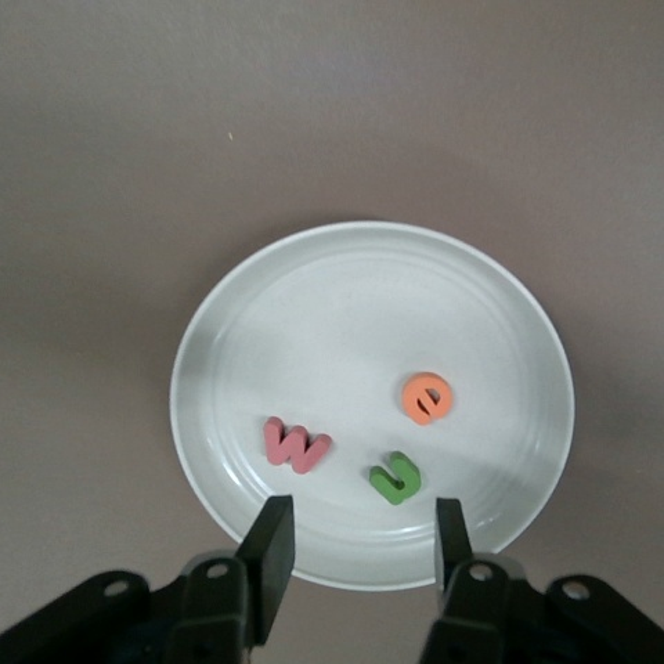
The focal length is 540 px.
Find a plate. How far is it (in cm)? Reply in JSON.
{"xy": [310, 338], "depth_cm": 27.3}
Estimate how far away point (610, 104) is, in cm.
24.7
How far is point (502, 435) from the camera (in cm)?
28.5
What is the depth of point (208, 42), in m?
0.241
